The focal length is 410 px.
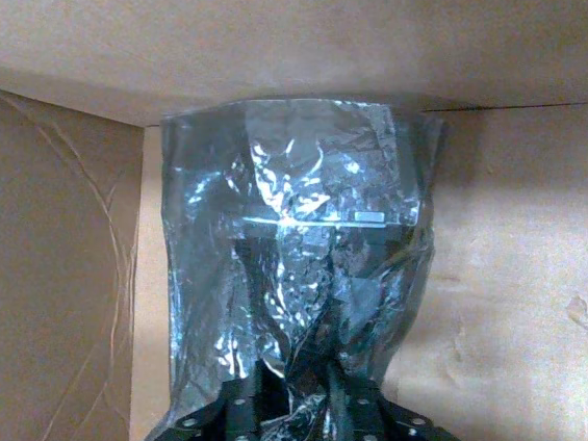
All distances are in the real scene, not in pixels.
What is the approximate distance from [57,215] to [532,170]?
24.5cm

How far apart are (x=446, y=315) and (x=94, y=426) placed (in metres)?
0.234

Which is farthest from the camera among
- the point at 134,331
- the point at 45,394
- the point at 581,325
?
the point at 134,331

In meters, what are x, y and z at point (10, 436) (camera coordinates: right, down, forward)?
(-0.156, 0.119, 0.216)

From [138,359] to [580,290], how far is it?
26.3cm

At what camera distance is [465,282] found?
0.185m

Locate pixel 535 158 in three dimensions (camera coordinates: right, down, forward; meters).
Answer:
(0.102, -0.026, 0.175)

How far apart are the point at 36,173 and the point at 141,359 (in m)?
0.143

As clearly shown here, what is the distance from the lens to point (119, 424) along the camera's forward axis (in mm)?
278

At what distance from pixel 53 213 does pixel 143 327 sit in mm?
100

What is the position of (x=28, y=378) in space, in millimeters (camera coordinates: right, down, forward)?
(-150, 89, 222)

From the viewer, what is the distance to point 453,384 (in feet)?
0.614

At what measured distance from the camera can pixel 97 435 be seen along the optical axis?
0.265 meters

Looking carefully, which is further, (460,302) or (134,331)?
(134,331)

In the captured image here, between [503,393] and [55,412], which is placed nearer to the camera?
[503,393]

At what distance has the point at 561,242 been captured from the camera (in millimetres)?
170

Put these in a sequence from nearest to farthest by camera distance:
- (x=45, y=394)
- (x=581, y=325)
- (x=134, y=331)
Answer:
(x=581, y=325), (x=45, y=394), (x=134, y=331)

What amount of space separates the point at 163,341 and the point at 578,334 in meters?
0.233

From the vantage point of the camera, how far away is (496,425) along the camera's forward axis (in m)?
0.179

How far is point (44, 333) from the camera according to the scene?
0.228 meters

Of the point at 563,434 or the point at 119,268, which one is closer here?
the point at 563,434

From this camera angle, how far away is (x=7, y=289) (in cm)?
20.9

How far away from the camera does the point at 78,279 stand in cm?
24.5
